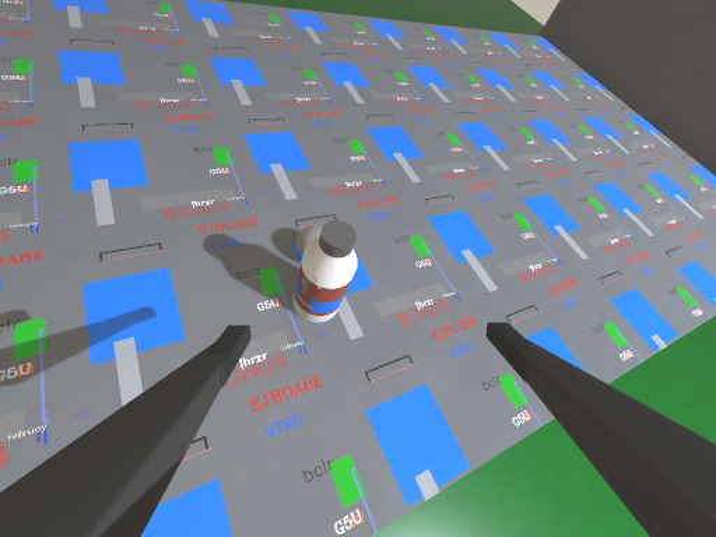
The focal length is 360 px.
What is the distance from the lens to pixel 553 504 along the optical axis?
3.851ft

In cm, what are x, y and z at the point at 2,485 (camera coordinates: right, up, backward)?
(-23.8, -14.6, -24.0)

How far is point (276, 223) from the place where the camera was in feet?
1.409

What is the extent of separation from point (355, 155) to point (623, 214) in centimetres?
50.5

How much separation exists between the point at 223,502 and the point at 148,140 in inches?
16.41

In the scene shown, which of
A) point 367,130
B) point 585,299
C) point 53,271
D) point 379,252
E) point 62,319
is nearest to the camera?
point 62,319

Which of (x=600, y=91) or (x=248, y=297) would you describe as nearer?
(x=248, y=297)

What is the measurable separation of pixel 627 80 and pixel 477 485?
127.6 centimetres

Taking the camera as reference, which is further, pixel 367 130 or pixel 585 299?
pixel 367 130

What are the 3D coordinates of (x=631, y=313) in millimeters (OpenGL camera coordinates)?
(386, -64, -505)

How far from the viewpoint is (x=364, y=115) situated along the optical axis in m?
0.615

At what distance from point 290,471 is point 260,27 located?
2.516 ft

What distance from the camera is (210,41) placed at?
24.45 inches

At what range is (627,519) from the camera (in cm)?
120.9

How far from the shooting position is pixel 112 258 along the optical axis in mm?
351

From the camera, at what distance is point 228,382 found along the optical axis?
31.4cm

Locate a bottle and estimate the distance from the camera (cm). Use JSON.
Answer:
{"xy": [326, 271], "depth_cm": 30.2}

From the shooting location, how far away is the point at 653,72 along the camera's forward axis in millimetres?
932
